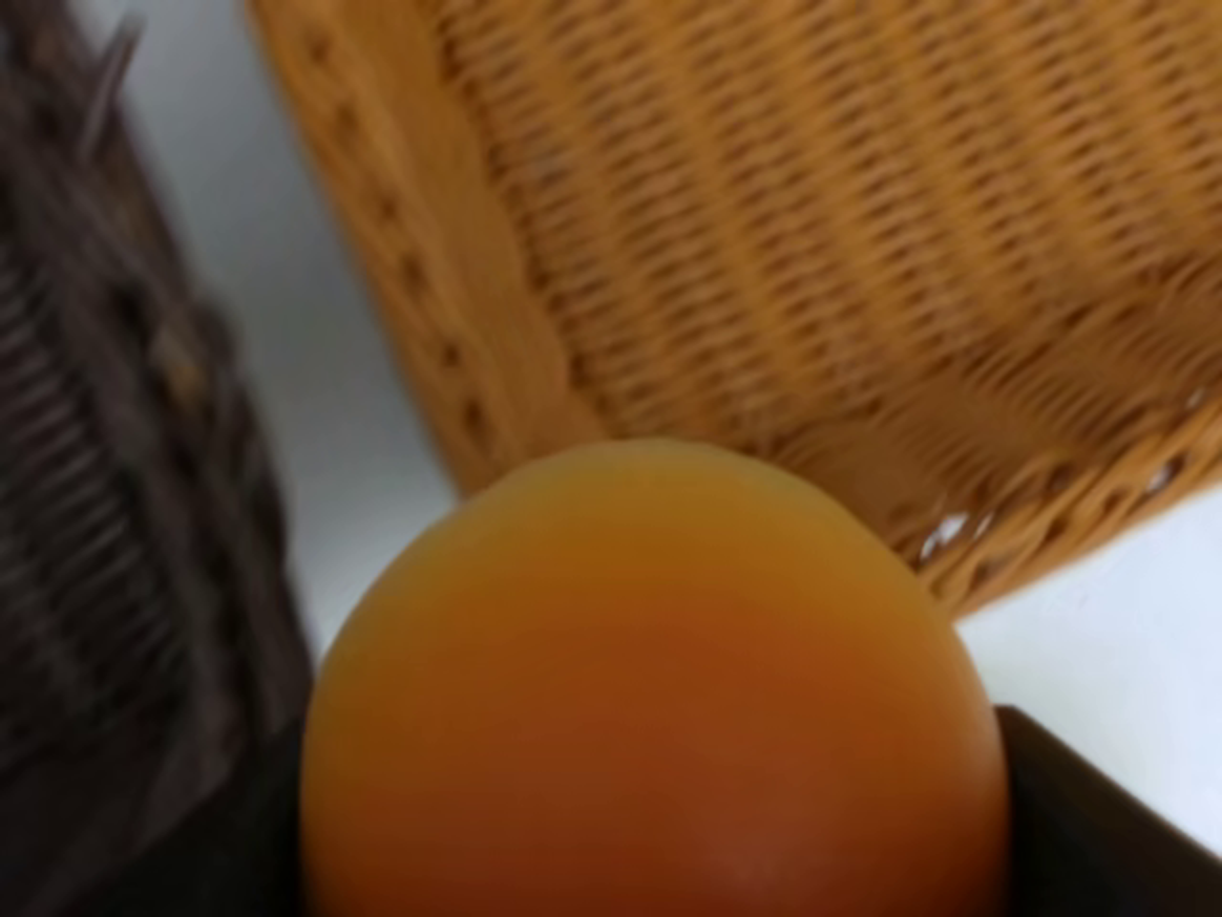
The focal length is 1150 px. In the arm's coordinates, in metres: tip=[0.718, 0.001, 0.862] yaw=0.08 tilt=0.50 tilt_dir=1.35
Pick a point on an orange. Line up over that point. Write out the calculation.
Orange: at (646, 686)
Spot straight below the gripper: (652, 745)
Gap right in the image ≈ -0.008 m
Gap up in the image ≈ 0.012 m
Image right, in the arm's axes = (cos(yaw), sin(yaw)) = (cos(0.08), sin(0.08)) = (0.997, 0.080)
Image up, in the arm's axes = (-sin(yaw), cos(yaw)) = (-0.080, 0.997)
Move = gap right * image right + gap up * image up = -0.008 * (0.997, 0.080) + 0.012 * (-0.080, 0.997) = (-0.009, 0.011) m
Target = tip + move = (0.718, 0.001) + (-0.009, 0.011) = (0.709, 0.012) m
Distance to move = sqrt((-0.009)^2 + 0.011^2) = 0.014 m
Lined up already (within 0.02 m)? 0.014 < 0.02, so yes
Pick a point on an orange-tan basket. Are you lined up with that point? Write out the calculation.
Orange-tan basket: at (888, 249)
Spot straight below the gripper: (652, 745)
Gap right in the image ≈ 0.073 m
Gap up in the image ≈ 0.084 m
Image right, in the arm's axes = (cos(yaw), sin(yaw)) = (cos(0.08), sin(0.08)) = (0.997, 0.080)
Image up, in the arm's axes = (-sin(yaw), cos(yaw)) = (-0.080, 0.997)
Move = gap right * image right + gap up * image up = 0.073 * (0.997, 0.080) + 0.084 * (-0.080, 0.997) = (0.066, 0.090) m
Target = tip + move = (0.718, 0.001) + (0.066, 0.090) = (0.784, 0.091) m
Distance to move = sqrt(0.066^2 + 0.090^2) = 0.112 m
Lined up (within 0.02 m)? 0.112 >= 0.02, so no
